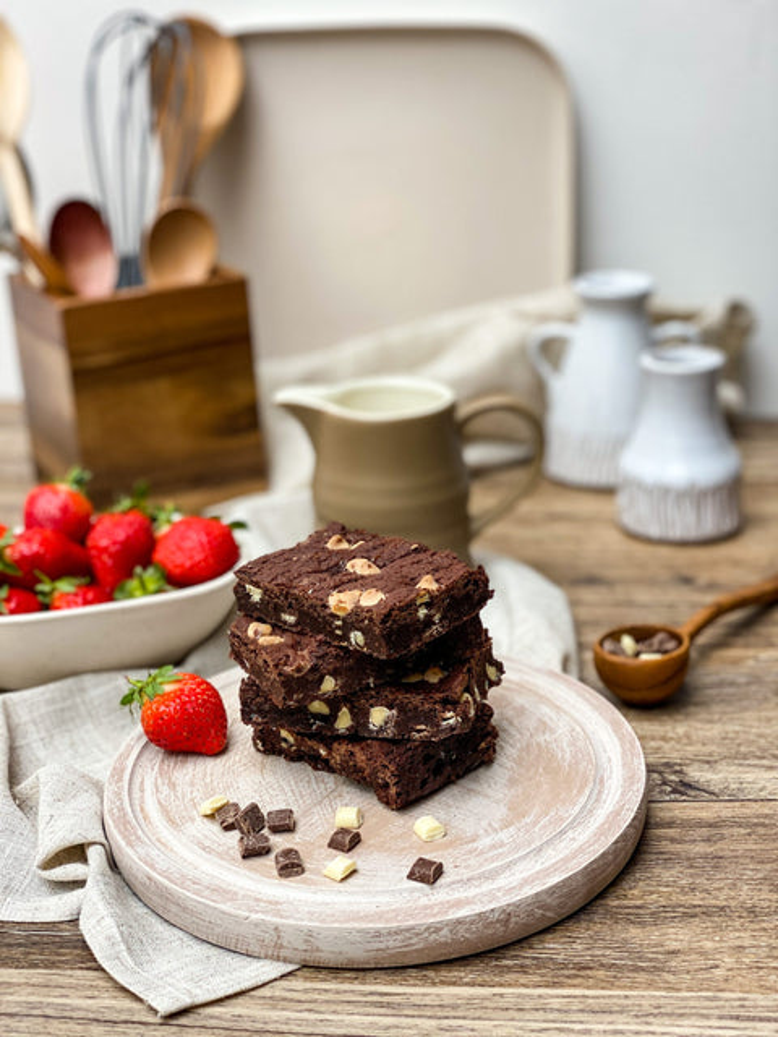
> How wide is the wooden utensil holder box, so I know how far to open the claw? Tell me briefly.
Around 14 centimeters across.
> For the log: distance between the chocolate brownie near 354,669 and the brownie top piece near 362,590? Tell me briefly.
3 centimeters
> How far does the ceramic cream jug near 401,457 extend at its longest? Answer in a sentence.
I'd guess 12 centimeters.
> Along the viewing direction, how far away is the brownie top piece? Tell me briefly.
About 80 centimeters from the camera.
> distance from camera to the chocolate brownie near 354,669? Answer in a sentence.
I'd estimate 80 centimeters.
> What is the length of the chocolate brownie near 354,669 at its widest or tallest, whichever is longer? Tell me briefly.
Roughly 10 centimeters.
